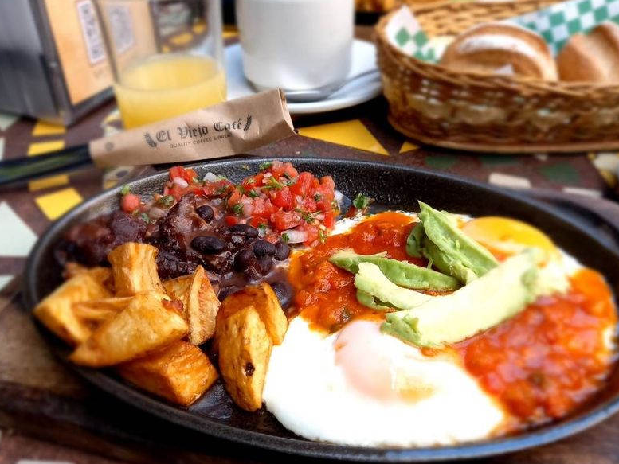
- What's the avocado slice at (469, 306)'s width in cm?
- Approximately 2.1 cm.
- Which has the larger depth value, the green checkered cloth at (534, 21) or the bread roll at (501, 52)?
- The green checkered cloth, I'd say.
- How far are the avocado slice at (469, 306) and the green checkered cloth at (534, 21) from each other in cm?
- I'd say 44.7 cm.
- Let me know the depth of the avocado slice at (469, 306). Use cm.
- Roughly 29.1 cm.
